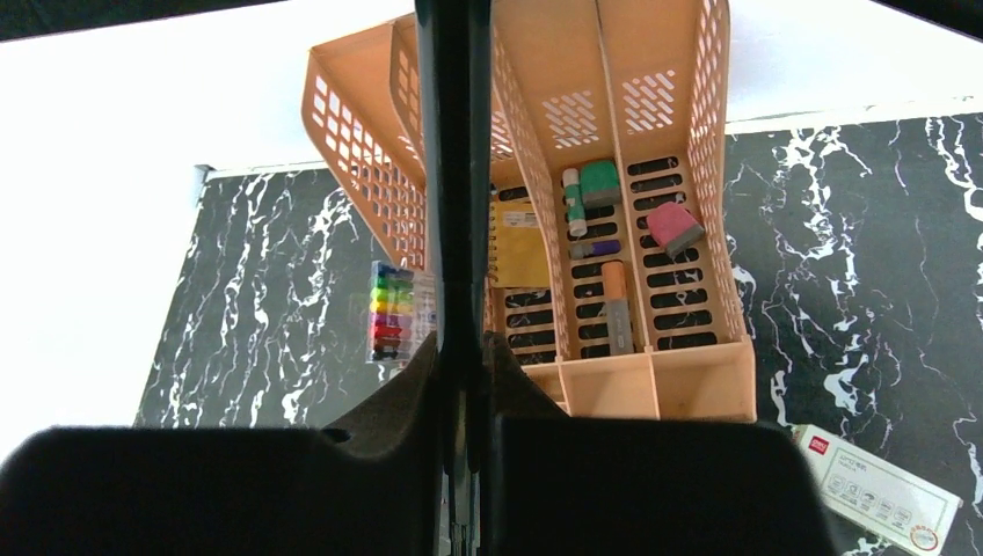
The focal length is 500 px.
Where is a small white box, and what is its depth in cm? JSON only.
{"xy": [892, 503], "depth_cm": 39.9}
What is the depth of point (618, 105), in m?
0.512
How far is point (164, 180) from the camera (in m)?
0.802
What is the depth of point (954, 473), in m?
0.421
